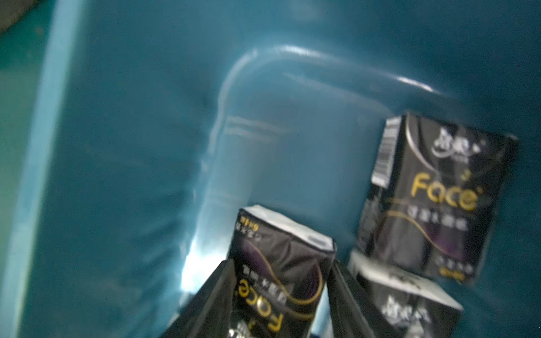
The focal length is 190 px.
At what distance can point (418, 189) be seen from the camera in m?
0.085

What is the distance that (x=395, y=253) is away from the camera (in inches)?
3.44

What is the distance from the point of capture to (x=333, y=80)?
0.104 m

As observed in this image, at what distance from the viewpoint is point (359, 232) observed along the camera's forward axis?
0.104 metres

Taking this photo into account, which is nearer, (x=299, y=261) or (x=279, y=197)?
(x=299, y=261)

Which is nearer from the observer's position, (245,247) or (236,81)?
(245,247)

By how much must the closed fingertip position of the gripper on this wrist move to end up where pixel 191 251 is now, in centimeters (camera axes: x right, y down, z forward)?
(-4.9, -0.4, 1.7)

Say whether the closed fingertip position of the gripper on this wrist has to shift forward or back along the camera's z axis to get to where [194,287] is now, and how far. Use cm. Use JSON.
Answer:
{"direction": "forward", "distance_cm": 1.9}

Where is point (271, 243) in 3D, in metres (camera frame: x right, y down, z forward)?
(0.000, 0.032, 0.083)

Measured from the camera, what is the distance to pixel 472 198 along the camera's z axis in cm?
8.4

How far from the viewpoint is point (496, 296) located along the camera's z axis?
0.273 ft

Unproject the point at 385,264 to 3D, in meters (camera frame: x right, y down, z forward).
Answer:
(0.054, 0.044, 0.092)

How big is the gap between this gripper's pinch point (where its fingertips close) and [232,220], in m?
0.035

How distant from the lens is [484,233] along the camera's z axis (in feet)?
0.275

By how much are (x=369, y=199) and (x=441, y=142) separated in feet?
0.128

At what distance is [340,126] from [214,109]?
0.228ft

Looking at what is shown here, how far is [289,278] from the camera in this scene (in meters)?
0.081

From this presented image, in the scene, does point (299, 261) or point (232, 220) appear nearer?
point (299, 261)

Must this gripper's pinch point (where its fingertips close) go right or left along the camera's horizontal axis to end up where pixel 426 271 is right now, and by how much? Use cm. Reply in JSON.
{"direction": "right", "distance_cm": 7.0}

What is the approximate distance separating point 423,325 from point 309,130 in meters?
0.100

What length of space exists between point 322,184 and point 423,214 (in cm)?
4.7

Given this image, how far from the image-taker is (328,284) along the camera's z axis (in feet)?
0.273

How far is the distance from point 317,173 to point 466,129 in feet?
0.218

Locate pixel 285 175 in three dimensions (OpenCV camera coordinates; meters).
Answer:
(0.007, 0.005, 0.108)

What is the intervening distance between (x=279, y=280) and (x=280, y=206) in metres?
0.037
